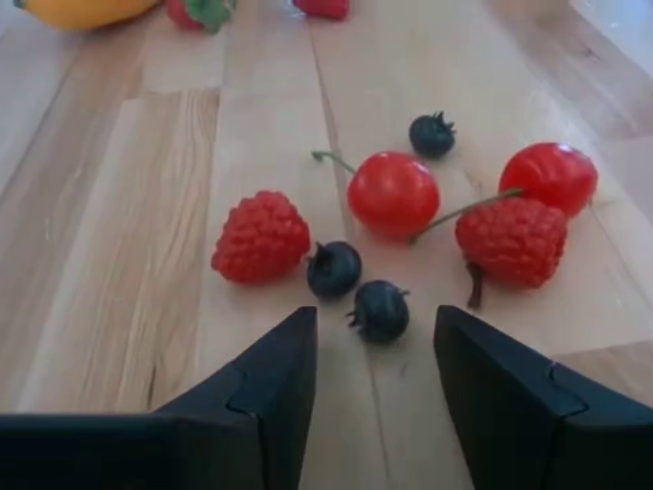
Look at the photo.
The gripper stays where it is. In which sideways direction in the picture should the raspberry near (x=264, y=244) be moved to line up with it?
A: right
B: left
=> A
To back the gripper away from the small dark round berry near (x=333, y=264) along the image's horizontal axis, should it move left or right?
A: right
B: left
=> A
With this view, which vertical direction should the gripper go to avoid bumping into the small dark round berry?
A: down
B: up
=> A
